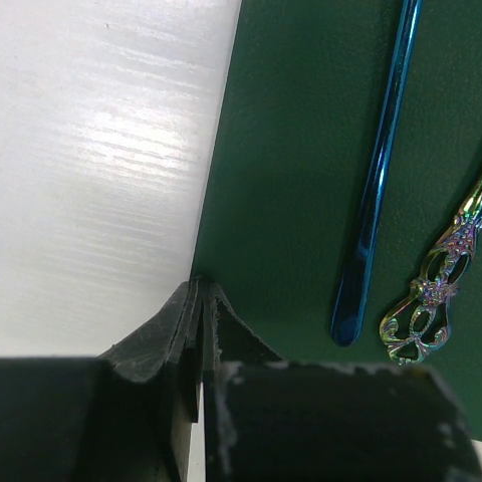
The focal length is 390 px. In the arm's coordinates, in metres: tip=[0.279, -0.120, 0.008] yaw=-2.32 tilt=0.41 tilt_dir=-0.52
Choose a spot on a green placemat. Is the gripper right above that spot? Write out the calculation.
Green placemat: pixel (309, 65)
Going straight down, the gripper lands at: (207, 287)
Error right in the picture: about 0.030 m
Error up in the picture: about 0.077 m
Picture right, in the arm's axes = (cos(yaw), sin(yaw)) = (cos(-2.32), sin(-2.32)) = (-0.681, -0.732)
Picture up, in the arm's axes = (-sin(yaw), cos(yaw)) = (0.732, -0.681)
Move = error right * picture right + error up * picture up = 0.030 * (-0.681, -0.732) + 0.077 * (0.732, -0.681) = (0.036, -0.074) m
Goal = tip + move = (0.279, -0.120) + (0.036, -0.074) = (0.315, -0.194) m
Distance to move = sqrt(0.036^2 + (-0.074)^2) = 0.082 m
Lined up (within 0.02 m)? 0.082 >= 0.02, so no
